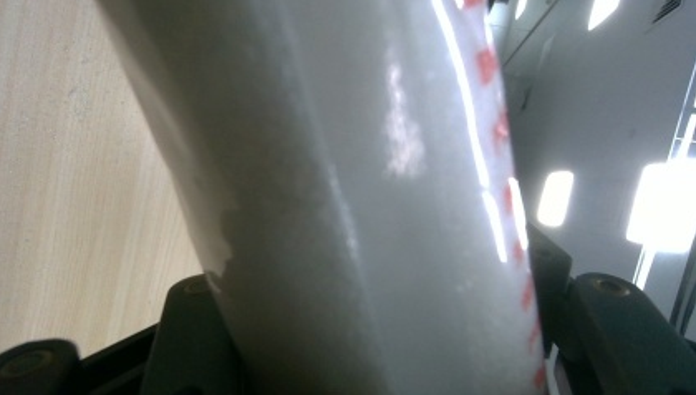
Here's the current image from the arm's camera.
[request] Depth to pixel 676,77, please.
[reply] 182.8 cm
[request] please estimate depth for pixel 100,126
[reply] 18.9 cm
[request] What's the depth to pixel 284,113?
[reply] 4.5 cm
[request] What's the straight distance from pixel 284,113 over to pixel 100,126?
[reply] 19.1 cm
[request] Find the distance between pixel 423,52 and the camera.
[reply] 4.7 cm
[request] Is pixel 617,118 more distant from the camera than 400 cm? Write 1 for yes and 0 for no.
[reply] 0
